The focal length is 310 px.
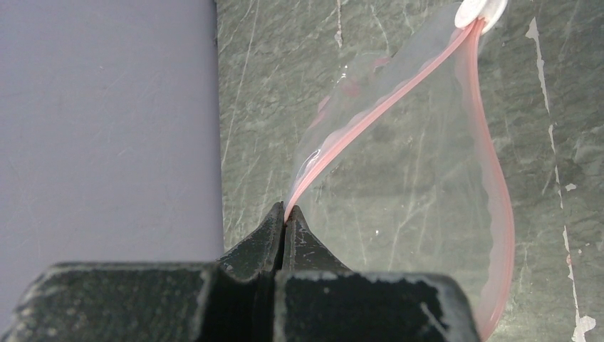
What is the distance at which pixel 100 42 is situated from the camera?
47.3 centimetres

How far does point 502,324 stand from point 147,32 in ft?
2.193

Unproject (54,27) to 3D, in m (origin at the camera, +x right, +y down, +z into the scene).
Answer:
(-0.346, -0.204, 0.426)

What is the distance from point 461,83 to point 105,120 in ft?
1.633

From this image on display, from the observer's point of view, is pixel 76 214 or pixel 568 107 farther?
pixel 76 214

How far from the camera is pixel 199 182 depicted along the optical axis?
0.589 meters

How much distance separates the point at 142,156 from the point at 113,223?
0.115 metres

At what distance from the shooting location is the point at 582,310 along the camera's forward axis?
284mm

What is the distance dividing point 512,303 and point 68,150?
0.579 metres

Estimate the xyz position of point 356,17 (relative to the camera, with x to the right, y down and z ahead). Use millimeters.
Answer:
(80, -224, 440)

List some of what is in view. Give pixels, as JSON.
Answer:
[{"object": "pale-pink zipper", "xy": [370, 117]}, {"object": "white slider", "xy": [478, 8]}, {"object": "clear zip-top bag", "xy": [427, 164]}]

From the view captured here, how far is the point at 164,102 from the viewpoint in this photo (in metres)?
0.547

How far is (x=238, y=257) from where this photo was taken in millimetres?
82

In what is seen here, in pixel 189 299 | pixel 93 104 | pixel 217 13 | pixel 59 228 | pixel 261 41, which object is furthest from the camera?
pixel 217 13

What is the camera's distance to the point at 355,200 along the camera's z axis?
427 millimetres

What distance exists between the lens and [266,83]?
0.540 meters

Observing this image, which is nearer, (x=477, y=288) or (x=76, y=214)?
(x=477, y=288)

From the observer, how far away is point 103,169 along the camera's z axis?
45.7 cm
